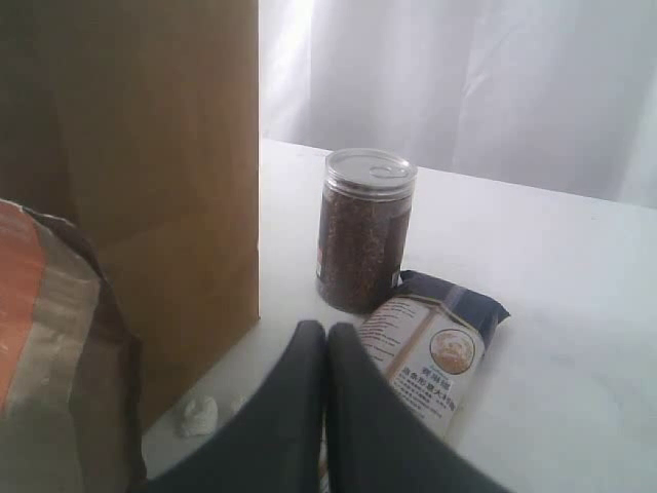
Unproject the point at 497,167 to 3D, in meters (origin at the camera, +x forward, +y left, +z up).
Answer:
(0.768, -0.257, 0.085)

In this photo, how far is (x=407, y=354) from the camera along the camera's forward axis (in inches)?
13.56

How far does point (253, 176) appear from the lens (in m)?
0.33

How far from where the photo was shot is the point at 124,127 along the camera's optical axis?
22.6 centimetres

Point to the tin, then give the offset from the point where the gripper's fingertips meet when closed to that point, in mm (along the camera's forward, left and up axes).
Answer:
(364, 230), offset (274, -30, 27)

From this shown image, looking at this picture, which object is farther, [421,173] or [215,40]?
[421,173]

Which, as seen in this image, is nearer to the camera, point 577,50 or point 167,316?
point 167,316

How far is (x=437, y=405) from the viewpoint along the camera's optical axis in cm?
31.9

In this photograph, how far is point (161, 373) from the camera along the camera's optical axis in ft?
1.02

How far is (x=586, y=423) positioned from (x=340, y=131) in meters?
0.59

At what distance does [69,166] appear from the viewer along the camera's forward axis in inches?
8.26

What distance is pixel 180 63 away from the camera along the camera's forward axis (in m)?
0.25

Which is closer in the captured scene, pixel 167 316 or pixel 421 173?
pixel 167 316

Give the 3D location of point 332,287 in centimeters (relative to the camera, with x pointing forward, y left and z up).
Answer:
(43.1, -0.4, -5.4)

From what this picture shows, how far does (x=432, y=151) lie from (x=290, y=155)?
22.4 cm

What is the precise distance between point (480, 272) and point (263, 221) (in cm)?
23.8

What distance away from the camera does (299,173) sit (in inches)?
27.47

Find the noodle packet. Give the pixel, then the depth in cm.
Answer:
(432, 349), 35.2 cm

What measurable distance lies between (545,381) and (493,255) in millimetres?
179
